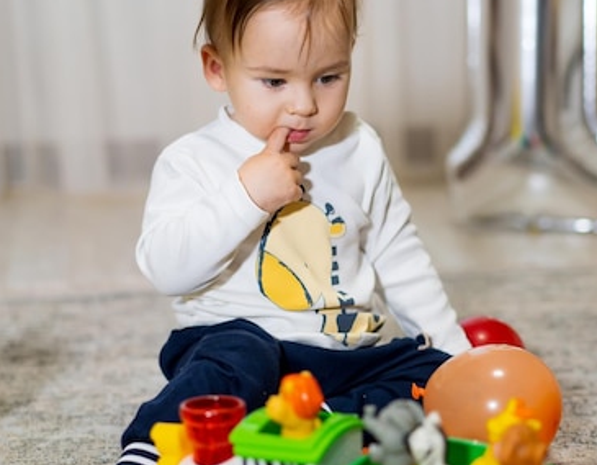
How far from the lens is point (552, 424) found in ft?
3.90

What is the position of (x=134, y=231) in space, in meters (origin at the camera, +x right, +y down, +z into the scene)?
(-0.32, 0.00, 2.57)

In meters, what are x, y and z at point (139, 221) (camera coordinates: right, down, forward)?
(-0.32, -0.02, 2.66)

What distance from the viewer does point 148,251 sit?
131 centimetres

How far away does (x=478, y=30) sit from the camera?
8.08 feet

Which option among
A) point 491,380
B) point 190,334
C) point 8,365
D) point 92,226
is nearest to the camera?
point 491,380

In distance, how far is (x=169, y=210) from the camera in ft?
4.35

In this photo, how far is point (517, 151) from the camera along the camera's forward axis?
2.48 meters

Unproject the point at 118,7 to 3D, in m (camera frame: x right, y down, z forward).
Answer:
(-0.39, -0.49, 2.86)

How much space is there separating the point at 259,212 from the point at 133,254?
113 centimetres

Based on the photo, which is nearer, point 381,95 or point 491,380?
point 491,380

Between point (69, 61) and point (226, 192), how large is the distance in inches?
66.9

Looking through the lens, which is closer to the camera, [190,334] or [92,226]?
[190,334]

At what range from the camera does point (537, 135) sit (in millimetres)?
2468

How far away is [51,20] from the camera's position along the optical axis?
2874 millimetres

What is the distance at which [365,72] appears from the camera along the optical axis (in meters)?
2.90

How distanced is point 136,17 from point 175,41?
101 mm

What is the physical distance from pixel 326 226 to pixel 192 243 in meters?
0.17

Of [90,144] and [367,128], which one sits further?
[90,144]

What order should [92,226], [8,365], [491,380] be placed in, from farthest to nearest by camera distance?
[92,226] → [8,365] → [491,380]

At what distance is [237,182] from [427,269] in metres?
0.29

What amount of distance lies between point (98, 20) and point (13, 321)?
1091 mm

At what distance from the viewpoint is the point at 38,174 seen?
298 cm
